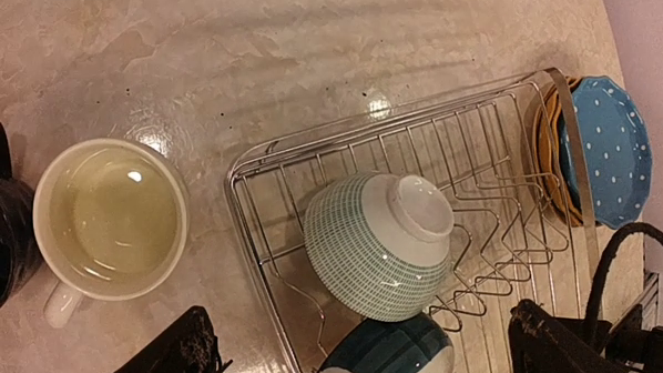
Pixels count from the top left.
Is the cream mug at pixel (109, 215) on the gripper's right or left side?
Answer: left
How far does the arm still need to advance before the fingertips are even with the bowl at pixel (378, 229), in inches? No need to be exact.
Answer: roughly 5 inches
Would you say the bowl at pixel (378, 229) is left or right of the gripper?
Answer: right
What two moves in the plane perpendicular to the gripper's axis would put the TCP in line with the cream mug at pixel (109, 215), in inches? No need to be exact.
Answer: left by 7 inches and down by 3 inches
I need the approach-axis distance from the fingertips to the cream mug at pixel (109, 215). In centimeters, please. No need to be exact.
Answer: roughly 13 centimeters
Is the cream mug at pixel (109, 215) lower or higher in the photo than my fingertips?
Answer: higher
